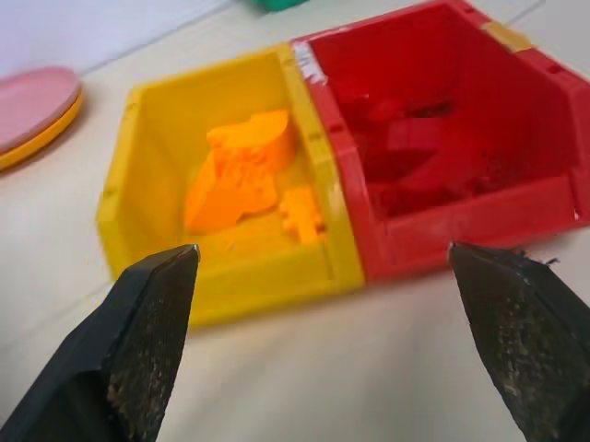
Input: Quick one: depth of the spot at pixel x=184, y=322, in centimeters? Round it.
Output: It's 9 centimeters away.
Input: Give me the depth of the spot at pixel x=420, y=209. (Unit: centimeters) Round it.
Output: Somewhere near 20 centimeters.
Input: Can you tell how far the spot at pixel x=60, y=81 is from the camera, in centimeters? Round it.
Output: Close to 46 centimeters.
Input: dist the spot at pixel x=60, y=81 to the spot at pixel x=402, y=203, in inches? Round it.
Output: Around 18 inches, point to point.
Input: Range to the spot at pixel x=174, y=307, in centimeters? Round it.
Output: Roughly 8 centimeters.
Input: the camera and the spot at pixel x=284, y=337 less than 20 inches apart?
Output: yep
